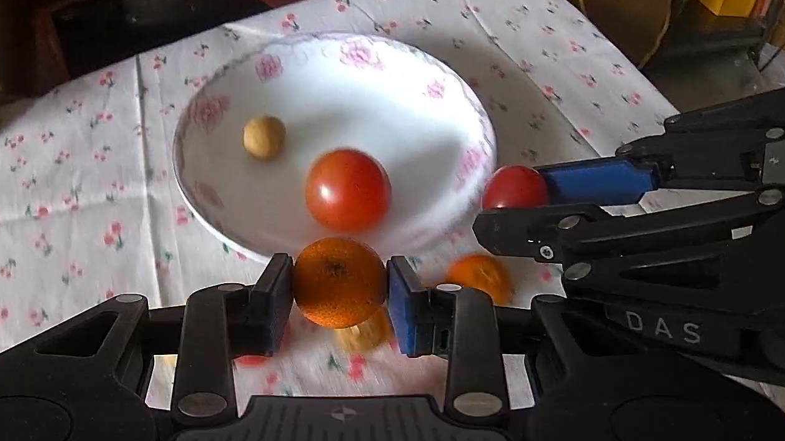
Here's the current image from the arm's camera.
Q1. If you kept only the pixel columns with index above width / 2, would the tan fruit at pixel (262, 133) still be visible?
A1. No.

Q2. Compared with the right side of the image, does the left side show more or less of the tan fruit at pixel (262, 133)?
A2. More.

